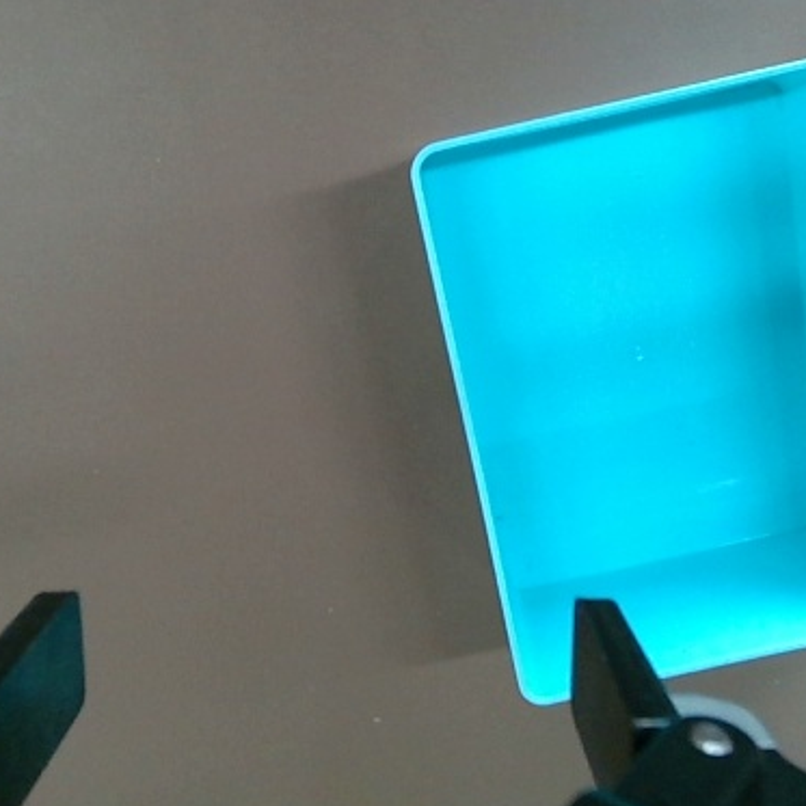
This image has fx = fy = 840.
1. How far must the end effector move forward until its tips are level with the turquoise bin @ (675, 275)? Use a full sentence.
The approach depth from the fingertips to the turquoise bin is about 360 millimetres.
2. Which horizontal and vertical shift centers the end effector on the turquoise bin? Use a full sentence.
Aligning the claw with the turquoise bin in the gripper's frame takes 191 millimetres to the right and 41 millimetres up.
